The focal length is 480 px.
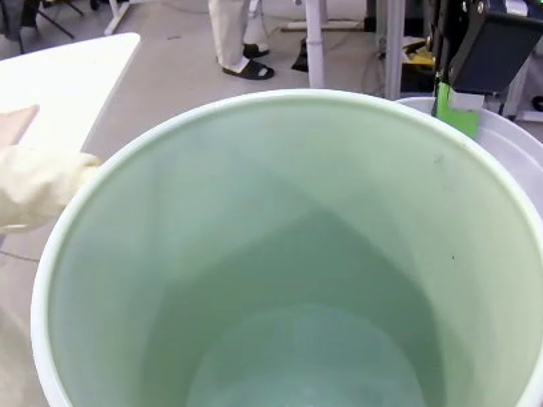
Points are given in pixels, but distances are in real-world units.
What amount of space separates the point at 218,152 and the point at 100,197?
3.1 cm

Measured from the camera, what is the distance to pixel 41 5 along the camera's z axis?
361.5 cm

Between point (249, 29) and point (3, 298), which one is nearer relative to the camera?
point (3, 298)

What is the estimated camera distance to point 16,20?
2843 mm

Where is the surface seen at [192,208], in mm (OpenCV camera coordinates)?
(-20, 1, 121)

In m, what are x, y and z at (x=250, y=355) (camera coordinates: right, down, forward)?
(-0.007, 0.051, 0.155)

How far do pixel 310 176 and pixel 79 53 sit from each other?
44.07 inches

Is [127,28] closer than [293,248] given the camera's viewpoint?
No

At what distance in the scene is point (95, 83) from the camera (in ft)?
3.169

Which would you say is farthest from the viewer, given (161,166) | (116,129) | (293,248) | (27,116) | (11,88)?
(116,129)

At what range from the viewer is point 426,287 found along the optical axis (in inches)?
4.77

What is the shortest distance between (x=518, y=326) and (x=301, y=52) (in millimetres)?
2631

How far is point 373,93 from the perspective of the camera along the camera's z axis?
7.588 ft

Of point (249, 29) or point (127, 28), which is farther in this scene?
point (127, 28)

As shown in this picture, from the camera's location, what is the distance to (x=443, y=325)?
0.118 metres

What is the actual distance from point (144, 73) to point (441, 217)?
9.191 ft

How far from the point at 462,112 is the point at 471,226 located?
15.0 centimetres

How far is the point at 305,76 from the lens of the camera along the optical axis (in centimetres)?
244.9

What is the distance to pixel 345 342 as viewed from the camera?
0.152m

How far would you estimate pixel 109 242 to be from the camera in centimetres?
10.4

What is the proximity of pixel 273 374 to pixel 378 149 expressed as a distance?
9.2 centimetres

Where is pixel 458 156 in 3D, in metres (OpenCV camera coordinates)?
(0.040, -0.011, 0.100)

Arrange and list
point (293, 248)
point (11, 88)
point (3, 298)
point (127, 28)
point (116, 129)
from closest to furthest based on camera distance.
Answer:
point (293, 248), point (11, 88), point (3, 298), point (116, 129), point (127, 28)
